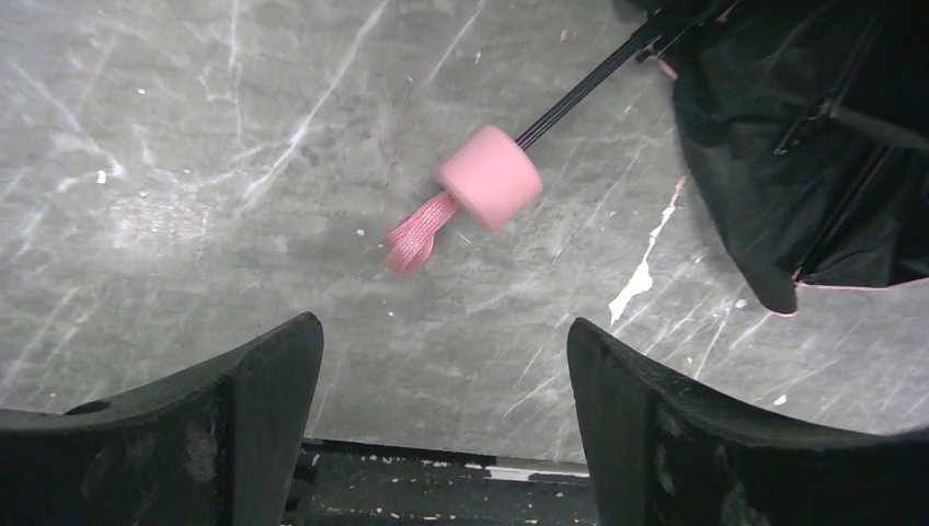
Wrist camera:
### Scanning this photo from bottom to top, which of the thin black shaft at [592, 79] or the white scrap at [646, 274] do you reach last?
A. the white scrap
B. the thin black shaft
B.

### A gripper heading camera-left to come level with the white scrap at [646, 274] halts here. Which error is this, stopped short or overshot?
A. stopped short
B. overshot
B.

